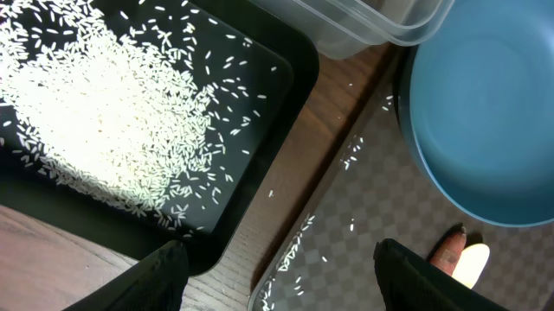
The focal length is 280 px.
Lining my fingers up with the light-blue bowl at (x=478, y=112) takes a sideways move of 18.2 cm right.
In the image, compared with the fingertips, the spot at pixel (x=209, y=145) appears higher.
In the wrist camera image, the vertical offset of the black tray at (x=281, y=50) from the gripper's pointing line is 5.0 cm up.
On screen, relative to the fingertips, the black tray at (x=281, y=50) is higher.
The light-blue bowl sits 25.4 cm from the camera.
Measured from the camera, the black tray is 21.7 cm away.
